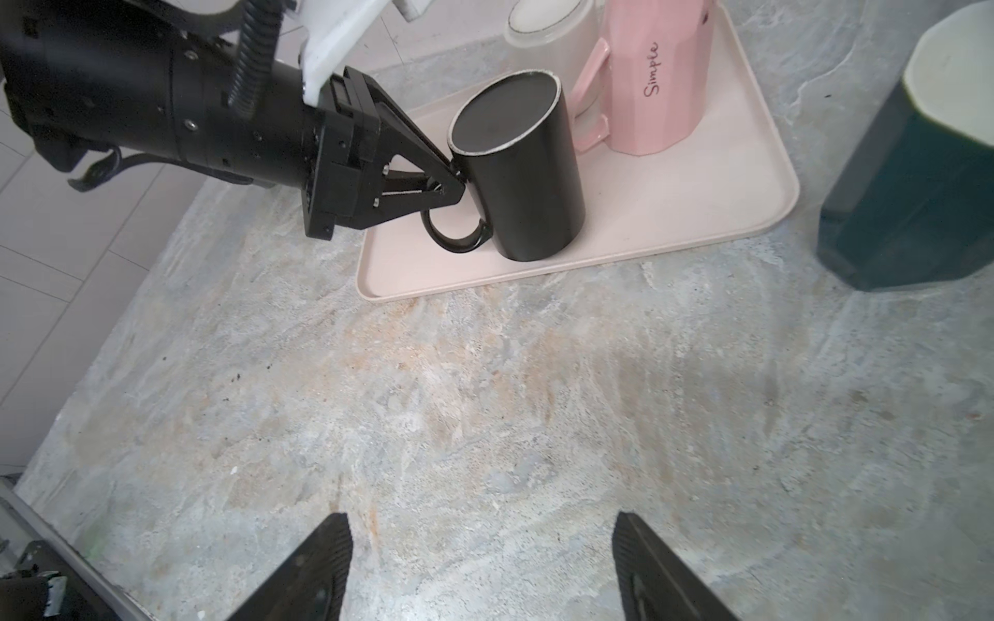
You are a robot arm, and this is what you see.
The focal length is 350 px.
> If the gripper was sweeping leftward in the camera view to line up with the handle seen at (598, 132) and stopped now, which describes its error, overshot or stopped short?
Overshot
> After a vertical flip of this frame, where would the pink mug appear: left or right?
Right
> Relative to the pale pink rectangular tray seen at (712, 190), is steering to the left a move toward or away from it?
Away from
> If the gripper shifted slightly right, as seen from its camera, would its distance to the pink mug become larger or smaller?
Smaller
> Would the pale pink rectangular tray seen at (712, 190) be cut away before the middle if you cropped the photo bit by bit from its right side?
Yes
